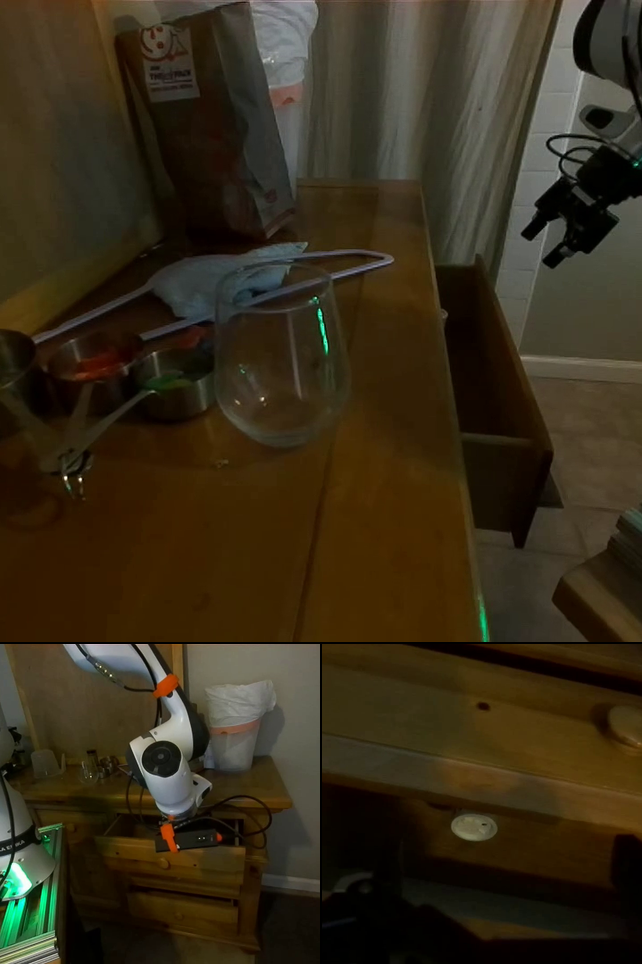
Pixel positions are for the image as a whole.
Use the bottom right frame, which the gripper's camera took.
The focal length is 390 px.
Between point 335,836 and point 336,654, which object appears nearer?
point 336,654

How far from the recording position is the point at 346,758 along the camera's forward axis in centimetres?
23.2

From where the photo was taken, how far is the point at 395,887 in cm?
12.9

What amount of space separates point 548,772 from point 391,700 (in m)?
0.12

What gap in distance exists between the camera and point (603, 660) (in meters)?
0.66

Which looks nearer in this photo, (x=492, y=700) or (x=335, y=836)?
(x=492, y=700)

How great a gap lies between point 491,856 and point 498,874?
54 millimetres

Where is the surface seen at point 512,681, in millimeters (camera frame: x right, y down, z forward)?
(24, -97, 312)

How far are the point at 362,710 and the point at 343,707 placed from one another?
0.01m

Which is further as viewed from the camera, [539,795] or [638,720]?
[638,720]

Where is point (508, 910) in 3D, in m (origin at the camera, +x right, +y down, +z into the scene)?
(0.039, 0.162, 0.607)

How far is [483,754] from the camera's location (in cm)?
25.9

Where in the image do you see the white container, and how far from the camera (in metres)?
(473, 827), 0.336 metres

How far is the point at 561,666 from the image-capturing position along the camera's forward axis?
0.67 meters

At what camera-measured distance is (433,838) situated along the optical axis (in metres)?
0.48

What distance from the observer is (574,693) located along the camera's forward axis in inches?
12.68

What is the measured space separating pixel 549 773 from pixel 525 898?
38.9 centimetres

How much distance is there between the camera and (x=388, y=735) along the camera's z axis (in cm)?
24.9
